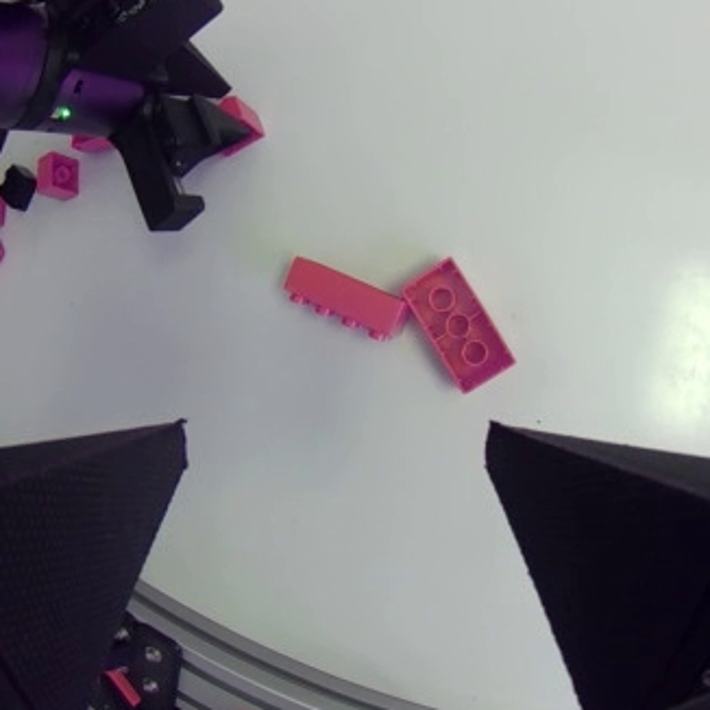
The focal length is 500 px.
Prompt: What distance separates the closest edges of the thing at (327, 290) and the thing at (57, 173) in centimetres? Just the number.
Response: 21.3

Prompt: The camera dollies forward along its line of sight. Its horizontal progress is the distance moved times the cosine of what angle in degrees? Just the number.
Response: 74

